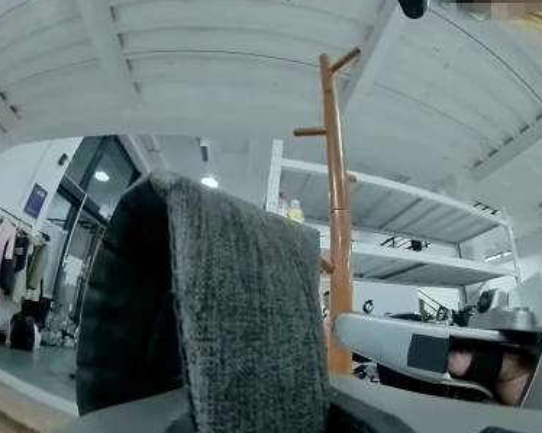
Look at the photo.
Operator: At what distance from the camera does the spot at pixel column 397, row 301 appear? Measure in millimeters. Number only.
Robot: 3341
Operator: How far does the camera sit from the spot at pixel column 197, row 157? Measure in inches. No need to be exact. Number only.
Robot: 225
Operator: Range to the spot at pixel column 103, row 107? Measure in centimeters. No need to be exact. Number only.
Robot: 183
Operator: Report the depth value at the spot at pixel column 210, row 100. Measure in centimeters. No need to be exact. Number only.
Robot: 200
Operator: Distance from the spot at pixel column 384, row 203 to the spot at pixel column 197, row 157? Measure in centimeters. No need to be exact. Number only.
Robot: 531
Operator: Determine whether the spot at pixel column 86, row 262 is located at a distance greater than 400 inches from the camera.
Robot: No
